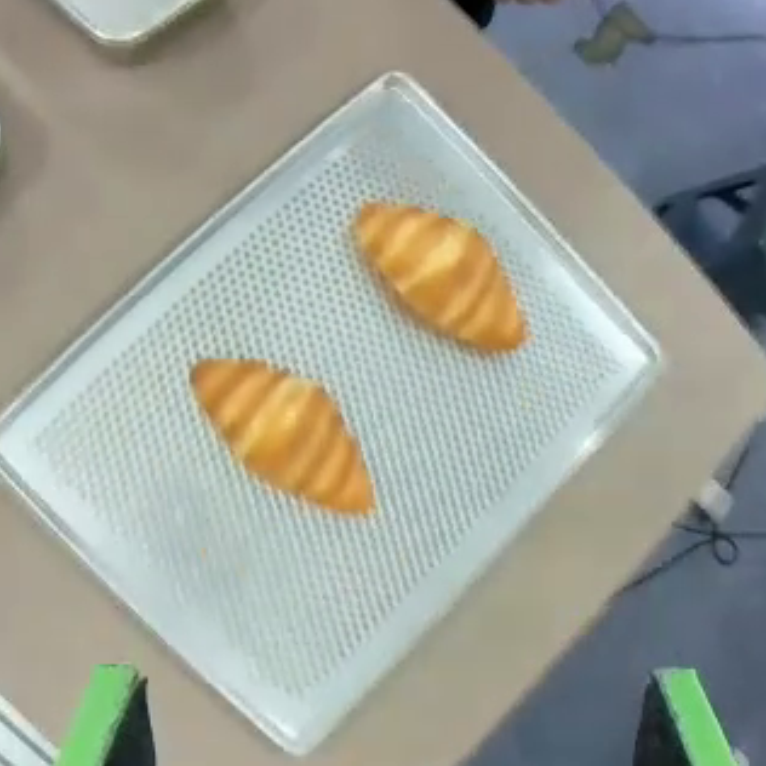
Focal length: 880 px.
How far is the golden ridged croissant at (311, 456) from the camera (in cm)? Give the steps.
Real size ≈ 14.0 cm
Edge pixels: (215, 360), (366, 510)
Size in the image = √((366 − 215)² + (510 − 360)²) = 213 px
Depth = focal length × real size ÷ size in the image = 880 × 14.0 ÷ 213 = 57.8 cm
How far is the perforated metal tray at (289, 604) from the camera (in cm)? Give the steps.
Real size ≈ 40.6 cm
Edge pixels: (133, 607), (530, 209)
Size in the image = √((530 − 133)² + (607 − 209)²) = 562 px
Depth = focal length × real size ÷ size in the image = 880 × 40.6 ÷ 562 = 63.6 cm
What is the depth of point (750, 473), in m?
1.717
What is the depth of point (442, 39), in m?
0.640
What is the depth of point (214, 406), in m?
0.552
